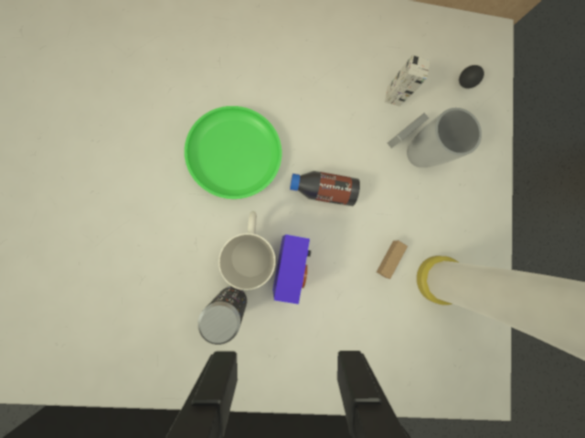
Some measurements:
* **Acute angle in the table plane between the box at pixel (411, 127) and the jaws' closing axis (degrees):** 39
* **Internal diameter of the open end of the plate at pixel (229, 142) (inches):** 6
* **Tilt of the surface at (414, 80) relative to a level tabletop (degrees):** 89
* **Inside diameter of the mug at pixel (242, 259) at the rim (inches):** 3
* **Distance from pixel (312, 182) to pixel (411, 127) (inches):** 9
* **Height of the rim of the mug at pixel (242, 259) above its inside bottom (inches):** 4
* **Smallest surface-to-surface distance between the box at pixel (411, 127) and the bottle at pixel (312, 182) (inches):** 4
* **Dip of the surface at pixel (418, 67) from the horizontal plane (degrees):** 0
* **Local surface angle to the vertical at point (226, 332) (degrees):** 89
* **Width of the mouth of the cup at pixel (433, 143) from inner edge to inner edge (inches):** 3
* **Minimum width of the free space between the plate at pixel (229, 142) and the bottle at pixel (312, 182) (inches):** 1
